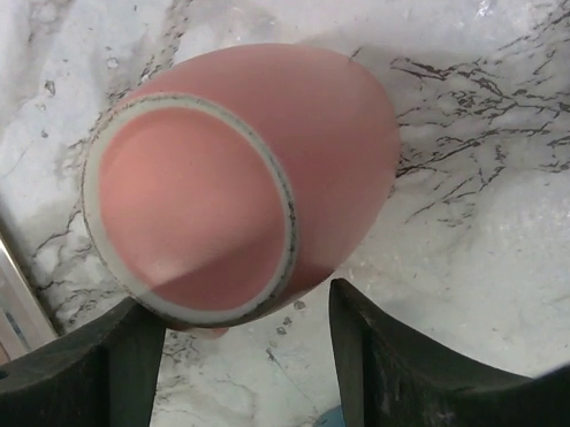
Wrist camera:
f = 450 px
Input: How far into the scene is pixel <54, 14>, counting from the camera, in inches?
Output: 8.4 in
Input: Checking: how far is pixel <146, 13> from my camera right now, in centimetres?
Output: 20.0 cm
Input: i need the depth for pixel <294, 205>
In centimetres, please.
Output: 8.9 cm
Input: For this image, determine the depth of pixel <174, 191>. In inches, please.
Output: 3.7 in
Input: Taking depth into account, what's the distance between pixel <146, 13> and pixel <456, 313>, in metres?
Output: 0.189 m
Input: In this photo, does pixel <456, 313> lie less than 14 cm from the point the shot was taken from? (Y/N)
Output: N
